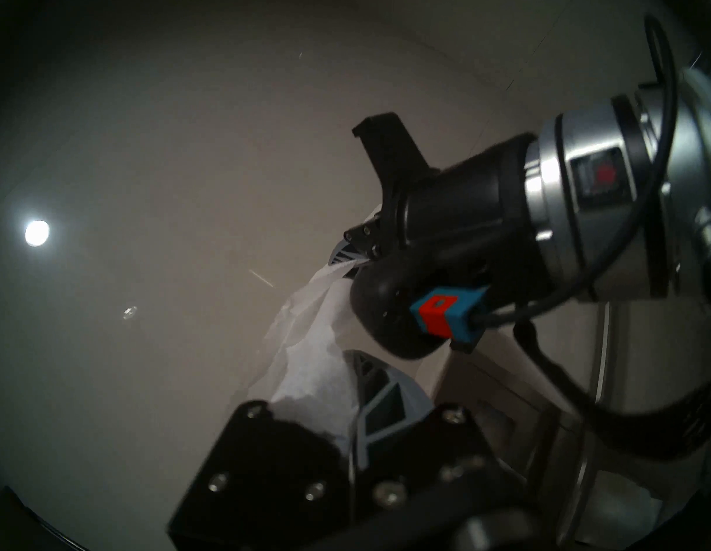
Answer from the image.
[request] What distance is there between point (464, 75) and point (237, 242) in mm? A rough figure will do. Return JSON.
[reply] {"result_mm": 858}
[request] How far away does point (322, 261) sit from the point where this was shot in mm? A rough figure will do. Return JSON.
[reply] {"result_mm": 402}
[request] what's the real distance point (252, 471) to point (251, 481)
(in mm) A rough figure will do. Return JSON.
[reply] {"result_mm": 3}
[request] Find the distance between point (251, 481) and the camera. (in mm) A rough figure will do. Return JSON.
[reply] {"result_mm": 57}
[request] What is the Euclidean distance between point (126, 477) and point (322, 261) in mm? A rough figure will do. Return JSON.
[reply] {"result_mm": 347}
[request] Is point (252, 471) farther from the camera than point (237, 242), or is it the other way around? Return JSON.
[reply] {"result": "point (237, 242)"}
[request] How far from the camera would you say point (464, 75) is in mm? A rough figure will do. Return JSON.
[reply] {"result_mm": 789}
